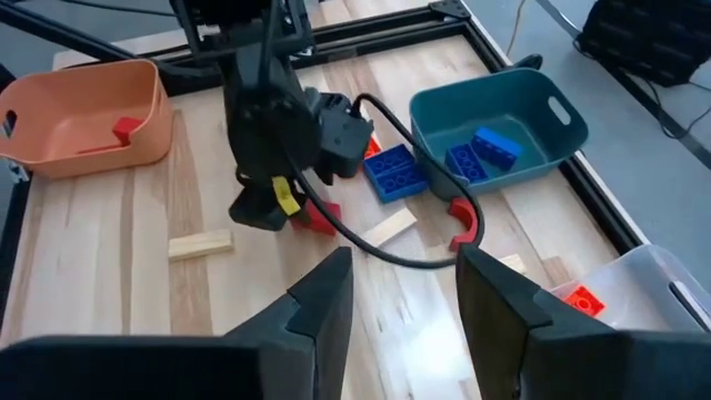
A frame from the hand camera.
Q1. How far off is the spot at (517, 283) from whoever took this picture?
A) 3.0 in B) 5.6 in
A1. A

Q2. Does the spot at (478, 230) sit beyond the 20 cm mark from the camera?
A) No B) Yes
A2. B

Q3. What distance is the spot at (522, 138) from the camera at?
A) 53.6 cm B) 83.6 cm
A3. A

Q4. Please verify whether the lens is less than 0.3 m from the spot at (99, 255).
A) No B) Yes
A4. A

